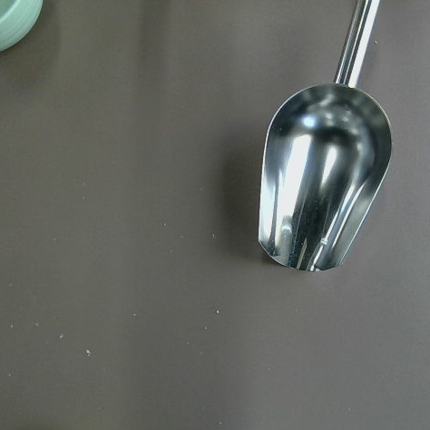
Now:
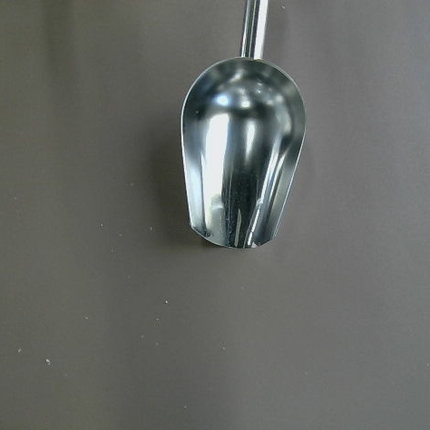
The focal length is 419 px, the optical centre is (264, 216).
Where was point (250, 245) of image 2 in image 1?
[313, 270]
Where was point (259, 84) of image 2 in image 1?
[348, 112]
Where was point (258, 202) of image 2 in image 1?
[328, 228]
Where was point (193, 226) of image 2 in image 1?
[260, 241]
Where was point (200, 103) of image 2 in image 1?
[285, 121]
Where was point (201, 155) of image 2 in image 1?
[280, 172]
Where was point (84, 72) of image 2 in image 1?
[172, 73]
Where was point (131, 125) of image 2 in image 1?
[210, 132]
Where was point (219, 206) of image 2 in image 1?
[289, 225]
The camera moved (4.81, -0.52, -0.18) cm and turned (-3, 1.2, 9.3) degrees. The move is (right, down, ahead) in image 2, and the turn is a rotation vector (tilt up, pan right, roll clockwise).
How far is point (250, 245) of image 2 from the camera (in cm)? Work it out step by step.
Same point in image 1: (313, 270)
Lens distortion: small
Corrected for the turn = (313, 270) rotated by (3, -1.2, -9.3) degrees = (310, 240)
Shift in x = 310 − 250 = 60 px
Pixels from centre = 310 − 264 = 46 px
Depth = (focal length × move right − pixels from centre × move ahead) ÷ shift = (419 × 4.81 − 46 × (-0.18)) ÷ 60 = (2015.39 − (-8.28)) ÷ 60 = 2023.67 ÷ 60 = 33.7 cm
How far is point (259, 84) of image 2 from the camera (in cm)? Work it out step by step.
Same point in image 1: (348, 112)
Lens distortion: small
Corrected for the turn = (348, 112) rotated by (3, -1.2, -9.3) degrees = (320, 77)
Shift in x = 320 − 259 = 61 px
Pixels from centre = 320 − 264 = 56 px
Depth = (focal length × move right − pixels from centre × move ahead) ÷ shift = (419 × 4.81 − 56 × (-0.18)) ÷ 61 = (2015.39 − (-10.08)) ÷ 61 = 2025.47 ÷ 61 = 33.2 cm
